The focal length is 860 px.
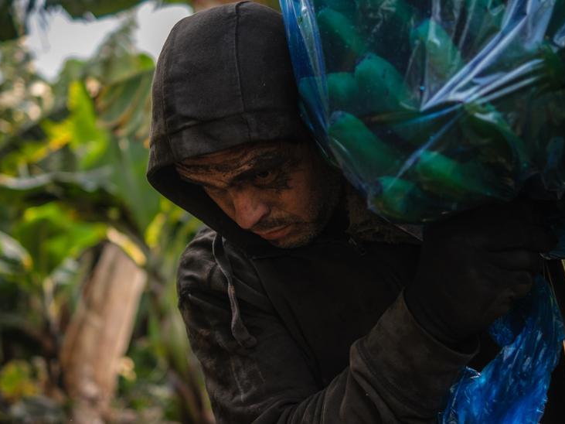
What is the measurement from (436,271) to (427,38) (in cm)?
26

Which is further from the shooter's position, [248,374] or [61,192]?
[61,192]

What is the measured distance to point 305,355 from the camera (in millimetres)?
1263

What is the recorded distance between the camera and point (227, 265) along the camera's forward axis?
1274 millimetres

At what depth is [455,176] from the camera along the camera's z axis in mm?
896

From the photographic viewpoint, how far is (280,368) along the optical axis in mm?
1197

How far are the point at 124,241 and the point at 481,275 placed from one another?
4.19 meters

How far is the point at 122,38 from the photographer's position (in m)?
5.79

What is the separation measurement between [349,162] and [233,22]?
29 centimetres

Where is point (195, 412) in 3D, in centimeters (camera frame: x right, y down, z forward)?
(-47, 108, 462)

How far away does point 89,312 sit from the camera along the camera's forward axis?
19.4 feet

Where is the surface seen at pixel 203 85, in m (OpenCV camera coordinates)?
(-0.10, -0.16, 1.08)

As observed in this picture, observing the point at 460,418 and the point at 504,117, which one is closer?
the point at 504,117

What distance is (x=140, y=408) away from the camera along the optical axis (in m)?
5.74

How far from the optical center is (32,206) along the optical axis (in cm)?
447

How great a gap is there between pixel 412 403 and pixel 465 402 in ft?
0.50

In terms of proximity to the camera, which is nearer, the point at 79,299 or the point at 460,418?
the point at 460,418

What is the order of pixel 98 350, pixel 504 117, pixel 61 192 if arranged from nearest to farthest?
1. pixel 504 117
2. pixel 61 192
3. pixel 98 350

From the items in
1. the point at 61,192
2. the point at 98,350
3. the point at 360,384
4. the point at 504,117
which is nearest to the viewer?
the point at 504,117

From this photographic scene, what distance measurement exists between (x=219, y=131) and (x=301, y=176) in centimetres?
14

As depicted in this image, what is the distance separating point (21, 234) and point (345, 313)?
4.04m

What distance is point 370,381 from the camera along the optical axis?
1.03 meters

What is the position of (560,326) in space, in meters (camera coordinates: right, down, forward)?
(0.38, 0.16, 1.20)
